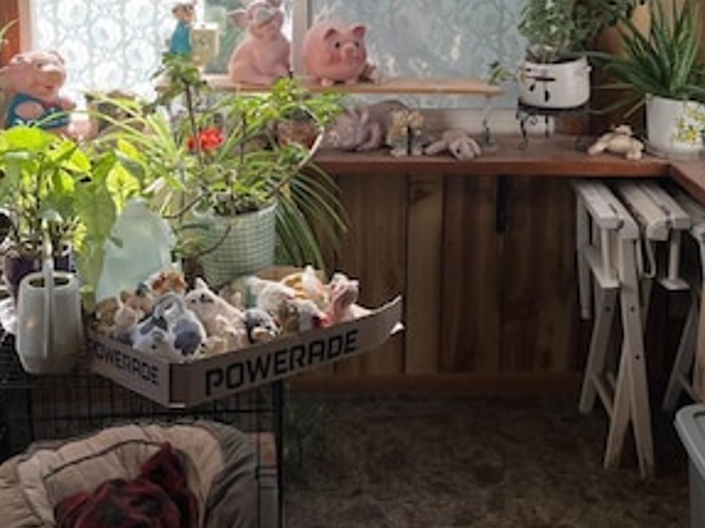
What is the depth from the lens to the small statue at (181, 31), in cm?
297.5
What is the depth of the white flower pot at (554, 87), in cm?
300.0
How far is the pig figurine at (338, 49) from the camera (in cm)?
306.1
